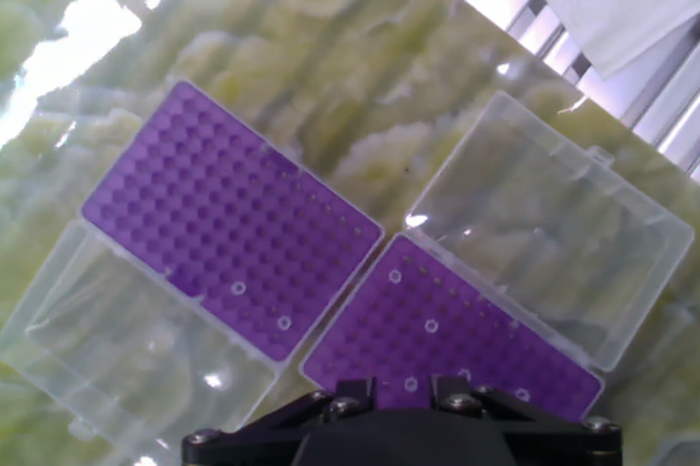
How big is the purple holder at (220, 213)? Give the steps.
True size ≈ 12.0 cm
Edge pixels: (130, 146), (334, 299)
Apparent size = √((334 - 130)² + (299 - 146)²) = 255 px
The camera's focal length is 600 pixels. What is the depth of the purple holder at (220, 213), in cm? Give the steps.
Depth = focal length · true size / apparent size = 600 · 12.0 / 255 = 28.2 cm
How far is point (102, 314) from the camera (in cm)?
32.8
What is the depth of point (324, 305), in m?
0.287
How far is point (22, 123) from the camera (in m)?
0.329
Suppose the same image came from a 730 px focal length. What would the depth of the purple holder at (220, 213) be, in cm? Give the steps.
Depth = focal length · true size / apparent size = 730 · 12.0 / 255 = 34.4 cm
